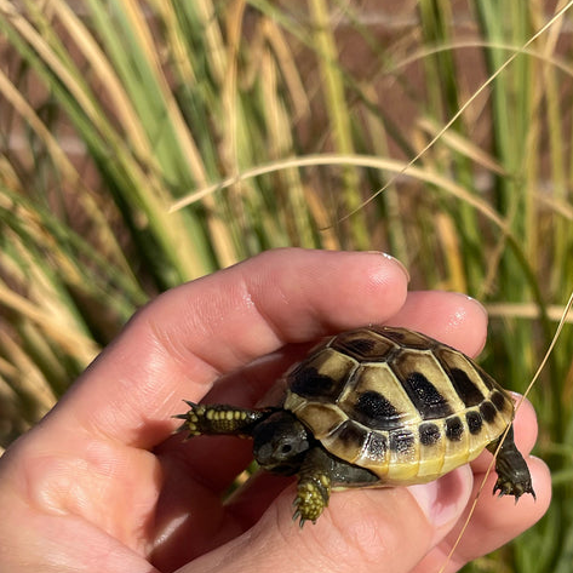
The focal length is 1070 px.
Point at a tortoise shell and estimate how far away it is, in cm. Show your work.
Pixel: (396, 404)
Endpoints: (285, 379), (508, 425)
Apparent size = sqrt((508 - 285)^2 + (425 - 379)^2) = 228 px
Real size: about 4.2 cm
Depth = focal length * real size / apparent size = 1070 * 4.2 / 228 = 19.7 cm
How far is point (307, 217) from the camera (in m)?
0.25
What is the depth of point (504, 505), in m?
0.21
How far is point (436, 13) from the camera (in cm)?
22.1
